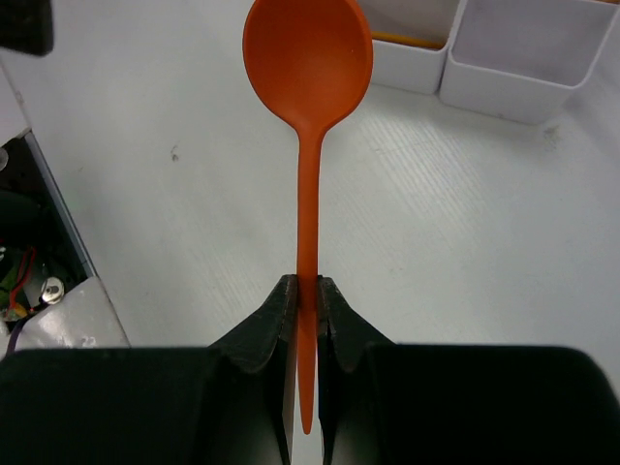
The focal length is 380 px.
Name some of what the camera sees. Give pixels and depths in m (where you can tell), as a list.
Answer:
- orange round-bowled spoon [308,58]: 0.120 m
- white compartment tray [513,74]

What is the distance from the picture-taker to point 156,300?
15.14 inches

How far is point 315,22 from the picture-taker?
11.3cm

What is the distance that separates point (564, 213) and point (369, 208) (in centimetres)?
16.0

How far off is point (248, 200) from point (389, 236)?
140 millimetres

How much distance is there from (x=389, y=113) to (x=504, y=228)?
0.143 m

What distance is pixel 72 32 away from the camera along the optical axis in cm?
45.3

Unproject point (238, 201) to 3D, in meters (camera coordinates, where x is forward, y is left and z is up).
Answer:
(0.377, 0.067, 0.029)

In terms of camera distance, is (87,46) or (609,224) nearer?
(609,224)

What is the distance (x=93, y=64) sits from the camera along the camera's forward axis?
43.9cm

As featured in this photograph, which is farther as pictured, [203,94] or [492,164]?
[203,94]

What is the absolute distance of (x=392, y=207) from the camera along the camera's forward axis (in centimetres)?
34.4

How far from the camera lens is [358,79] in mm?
117

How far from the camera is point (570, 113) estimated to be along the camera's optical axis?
32.0 centimetres

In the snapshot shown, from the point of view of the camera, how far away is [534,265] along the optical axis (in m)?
0.312

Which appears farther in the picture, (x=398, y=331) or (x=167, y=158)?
(x=167, y=158)

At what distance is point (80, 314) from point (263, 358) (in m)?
0.407

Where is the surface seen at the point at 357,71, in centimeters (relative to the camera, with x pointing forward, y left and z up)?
(11.6, -1.6, 4.9)
